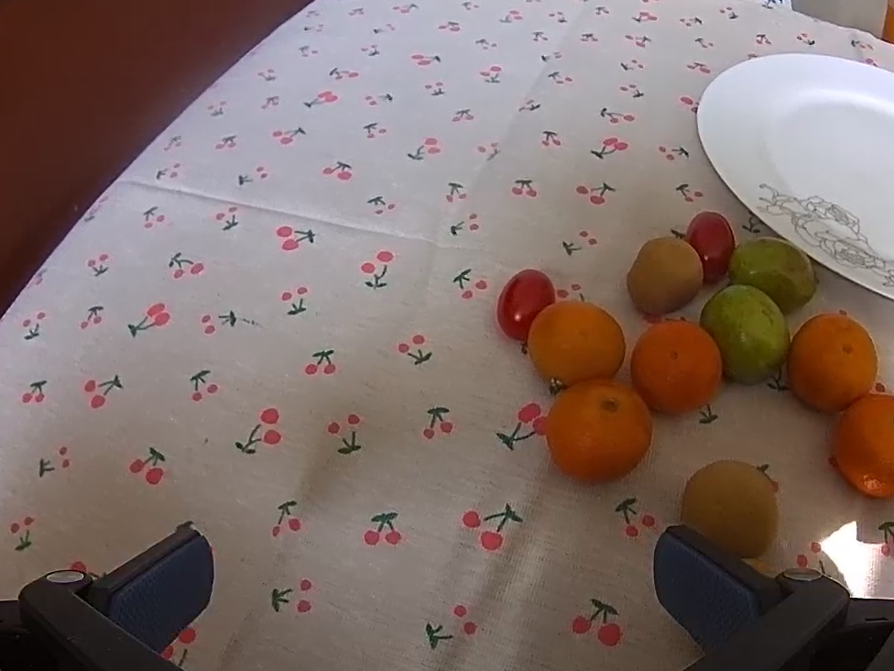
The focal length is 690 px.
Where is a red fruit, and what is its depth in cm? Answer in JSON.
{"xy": [528, 292], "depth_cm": 22.9}
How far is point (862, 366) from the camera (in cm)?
19.2
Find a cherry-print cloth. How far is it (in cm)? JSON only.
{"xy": [263, 346], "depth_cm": 24.3}
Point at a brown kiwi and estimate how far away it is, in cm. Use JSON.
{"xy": [665, 276], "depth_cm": 22.5}
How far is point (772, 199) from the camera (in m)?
0.25
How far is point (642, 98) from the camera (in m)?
0.32
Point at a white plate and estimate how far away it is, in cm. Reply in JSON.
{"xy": [854, 159], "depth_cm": 27.9}
